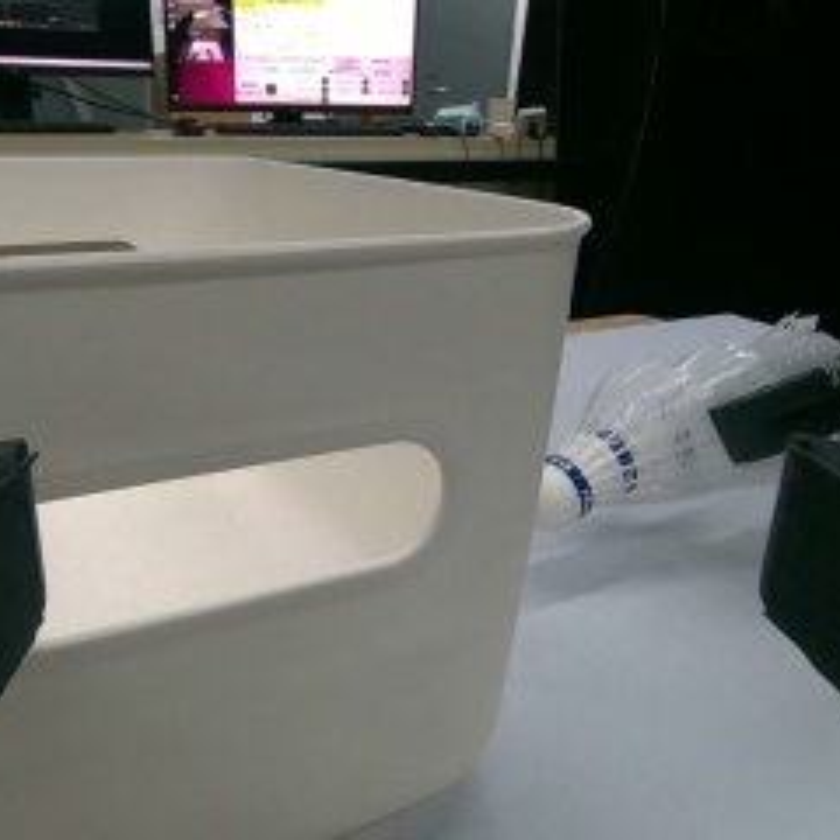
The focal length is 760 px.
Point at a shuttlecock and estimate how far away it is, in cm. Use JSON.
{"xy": [642, 453], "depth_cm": 28.8}
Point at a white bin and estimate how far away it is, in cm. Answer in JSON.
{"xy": [271, 379], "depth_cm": 12.2}
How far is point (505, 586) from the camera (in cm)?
17.4
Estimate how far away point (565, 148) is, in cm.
151.3
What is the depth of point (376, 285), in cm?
12.5
